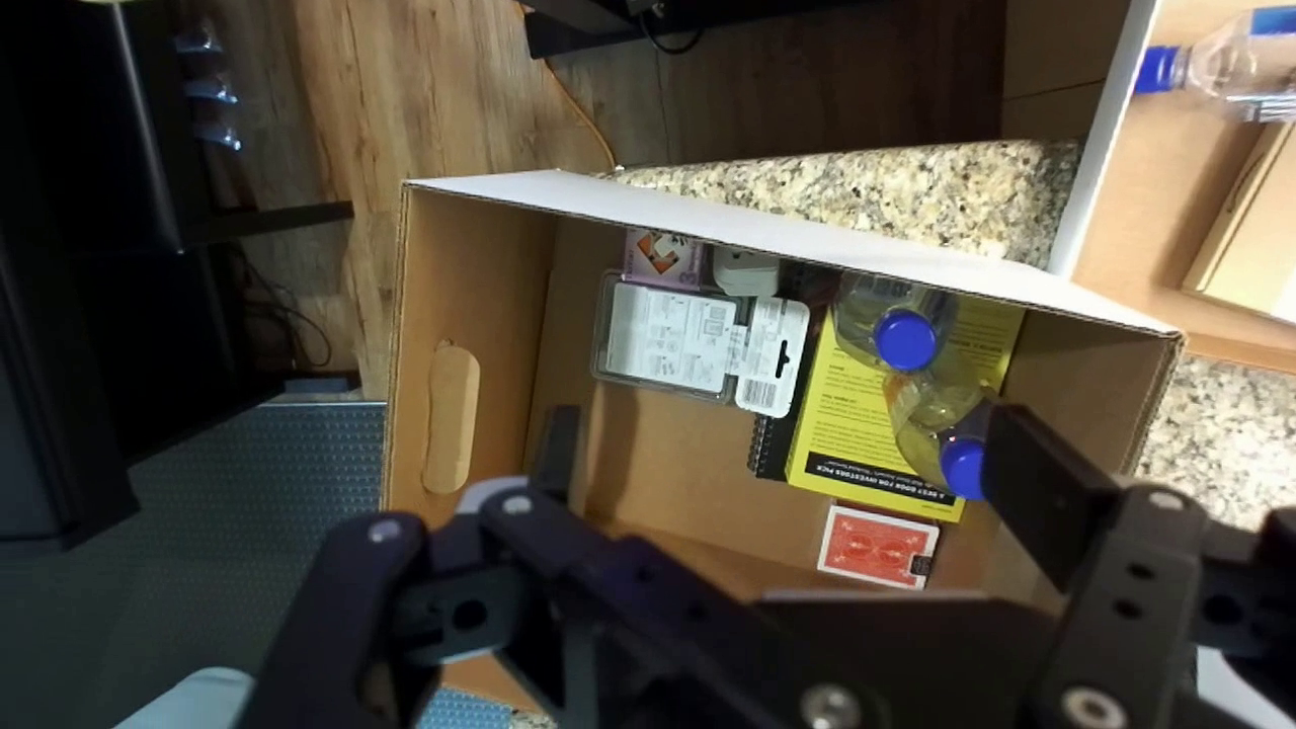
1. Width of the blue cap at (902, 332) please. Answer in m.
roughly 0.030 meters
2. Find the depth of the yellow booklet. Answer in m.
roughly 0.605 meters
